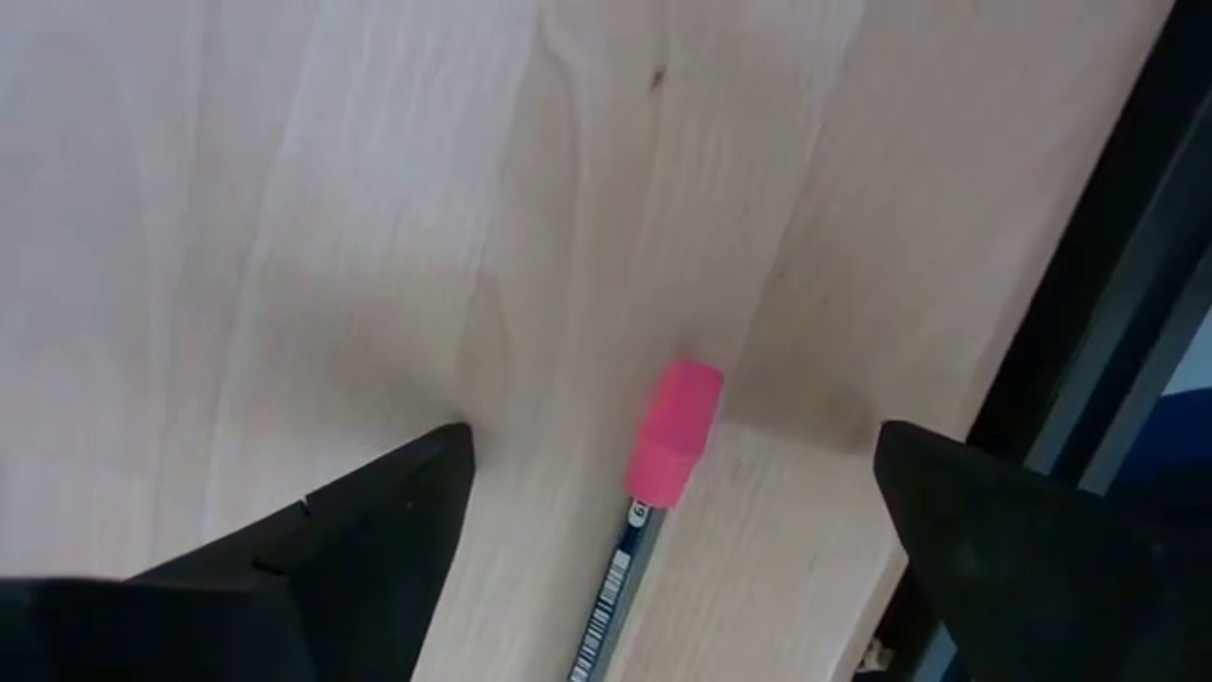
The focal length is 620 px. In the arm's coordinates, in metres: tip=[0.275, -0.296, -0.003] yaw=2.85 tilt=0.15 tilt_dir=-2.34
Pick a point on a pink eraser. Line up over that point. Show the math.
Pink eraser: pixel (677, 430)
Spot straight below the gripper: (668, 454)
Error right in the picture: about 0.001 m
Error up in the picture: about 0.004 m
Picture right, in the arm's axes = (cos(yaw), sin(yaw)) = (cos(2.85), sin(2.85)) = (-0.958, 0.287)
Picture up, in the arm's axes = (-sin(yaw), cos(yaw)) = (-0.287, -0.958)
Move = error right * picture right + error up * picture up = 0.001 * (-0.958, 0.287) + 0.004 * (-0.287, -0.958) = (-0.002, -0.004) m
Target = tip + move = (0.275, -0.296) + (-0.002, -0.004) = (0.273, -0.300) m
Distance to move = sqrt((-0.002)^2 + (-0.004)^2) = 0.004 m
Lined up already (within 0.02 m)? 0.004 < 0.02, so yes
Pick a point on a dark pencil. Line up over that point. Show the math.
Dark pencil: pixel (622, 567)
Spot straight below the gripper: (668, 454)
Error right in the picture: about -0.008 m
Error up in the picture: about -0.024 m
Picture right, in the arm's axes = (cos(yaw), sin(yaw)) = (cos(2.85), sin(2.85)) = (-0.958, 0.287)
Picture up, in the arm's axes = (-sin(yaw), cos(yaw)) = (-0.287, -0.958)
Move = error right * picture right + error up * picture up = -0.008 * (-0.958, 0.287) + (-0.024) * (-0.287, -0.958) = (0.015, 0.021) m
Target = tip + move = (0.275, -0.296) + (0.015, 0.021) = (0.290, -0.275) m
Distance to move = sqrt(0.015^2 + 0.021^2) = 0.026 m
Lined up already (within 0.02 m)? 0.026 >= 0.02, so no
